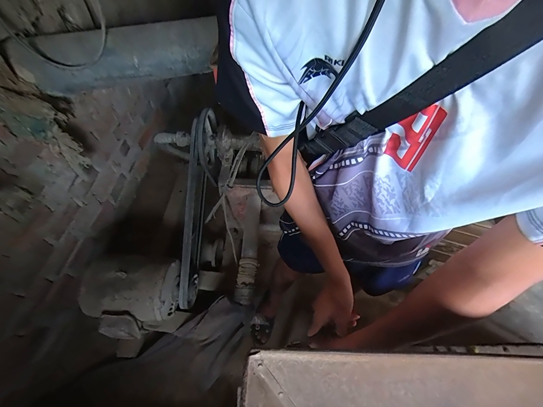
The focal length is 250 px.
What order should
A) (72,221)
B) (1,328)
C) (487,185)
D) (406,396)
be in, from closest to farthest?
(487,185) < (406,396) < (1,328) < (72,221)

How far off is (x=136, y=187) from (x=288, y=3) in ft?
5.68

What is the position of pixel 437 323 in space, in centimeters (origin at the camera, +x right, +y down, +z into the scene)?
(22.4, 16.3, 33.8)

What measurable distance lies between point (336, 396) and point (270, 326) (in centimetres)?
96.7

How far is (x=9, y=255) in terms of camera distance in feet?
2.83

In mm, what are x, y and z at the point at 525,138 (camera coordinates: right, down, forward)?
(203, -52, 204)

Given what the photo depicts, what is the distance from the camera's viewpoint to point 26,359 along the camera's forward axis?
0.94m

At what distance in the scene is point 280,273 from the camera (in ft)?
3.34

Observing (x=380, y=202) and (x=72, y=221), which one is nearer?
(x=380, y=202)

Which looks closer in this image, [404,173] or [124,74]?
[404,173]

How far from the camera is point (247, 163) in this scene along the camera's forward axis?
4.173 ft

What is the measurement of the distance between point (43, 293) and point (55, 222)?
297 mm

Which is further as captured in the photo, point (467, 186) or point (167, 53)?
point (167, 53)

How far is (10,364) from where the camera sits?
2.902ft

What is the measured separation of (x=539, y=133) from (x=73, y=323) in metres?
1.56

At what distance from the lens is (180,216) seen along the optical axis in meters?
1.57

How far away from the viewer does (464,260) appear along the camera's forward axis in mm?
305

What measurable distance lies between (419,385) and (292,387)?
0.535ft

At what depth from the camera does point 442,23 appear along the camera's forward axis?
0.556 feet

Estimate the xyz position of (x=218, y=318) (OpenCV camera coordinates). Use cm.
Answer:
(-21.7, 46.5, 98.9)

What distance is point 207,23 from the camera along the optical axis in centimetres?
106.4

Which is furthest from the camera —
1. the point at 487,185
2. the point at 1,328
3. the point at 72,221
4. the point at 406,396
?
the point at 72,221

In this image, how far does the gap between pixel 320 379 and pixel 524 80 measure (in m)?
0.36
